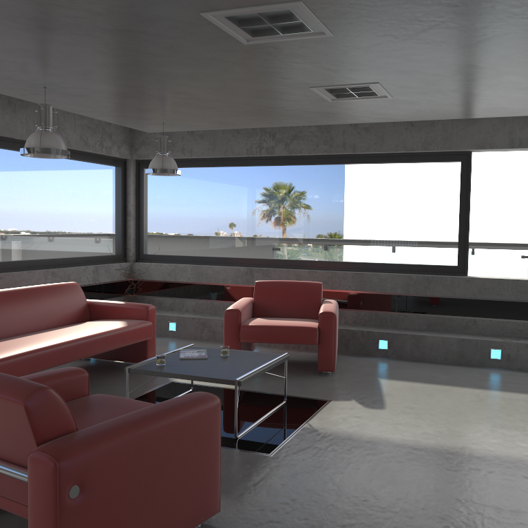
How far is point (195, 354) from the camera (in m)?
5.207
